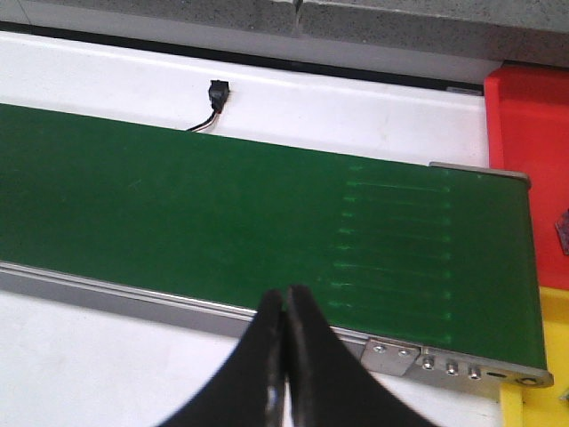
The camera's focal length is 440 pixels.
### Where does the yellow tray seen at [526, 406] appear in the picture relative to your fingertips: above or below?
below

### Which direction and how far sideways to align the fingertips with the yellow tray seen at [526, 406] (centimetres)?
right by 17.3 cm

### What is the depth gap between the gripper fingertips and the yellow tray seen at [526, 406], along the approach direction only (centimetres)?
15.0 cm

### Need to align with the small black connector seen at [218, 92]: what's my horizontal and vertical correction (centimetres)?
left by 7.8 cm / up by 1.4 cm

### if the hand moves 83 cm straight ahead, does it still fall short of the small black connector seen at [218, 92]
no

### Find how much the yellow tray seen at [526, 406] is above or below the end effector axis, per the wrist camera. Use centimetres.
down by 17.9 cm

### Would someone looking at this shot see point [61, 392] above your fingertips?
no

